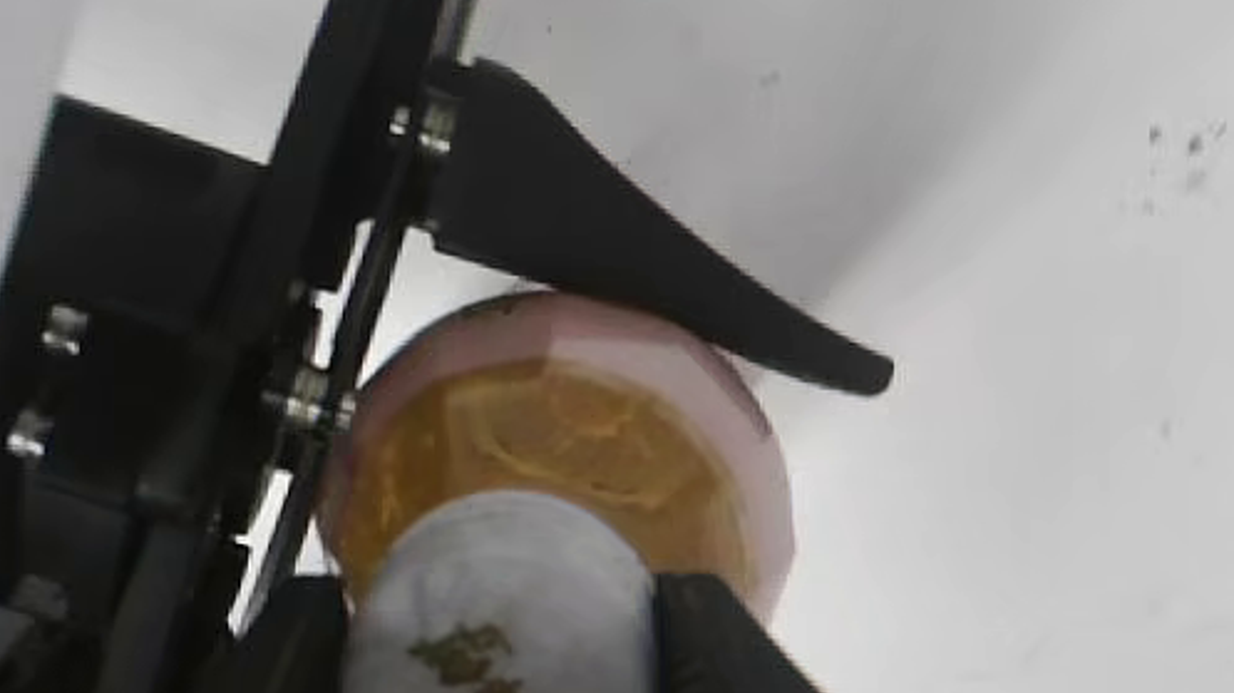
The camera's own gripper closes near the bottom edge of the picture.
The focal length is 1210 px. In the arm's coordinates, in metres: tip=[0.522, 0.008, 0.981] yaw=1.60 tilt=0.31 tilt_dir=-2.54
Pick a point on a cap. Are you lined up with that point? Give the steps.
Cap: pixel (500, 669)
Going straight down, the gripper lands at: (505, 665)
Offset right in the image ≈ 0.002 m
Offset up in the image ≈ 0.005 m
Image right, in the arm's axes = (cos(yaw), sin(yaw)) = (cos(1.60), sin(1.60)) = (-0.029, 1.000)
Image up, in the arm's axes = (-sin(yaw), cos(yaw)) = (-1.000, -0.029)
Move = offset right · image right + offset up · image up = 0.002 · (-0.029, 1.000) + 0.005 · (-1.000, -0.029) = (-0.005, 0.002) m
New position = tip + move = (0.522, 0.008) + (-0.005, 0.002) = (0.517, 0.010) m
Distance to move = √((-0.005)² + 0.002²) = 0.005 m
Lined up (within 0.02 m)? 0.005 < 0.02, so yes
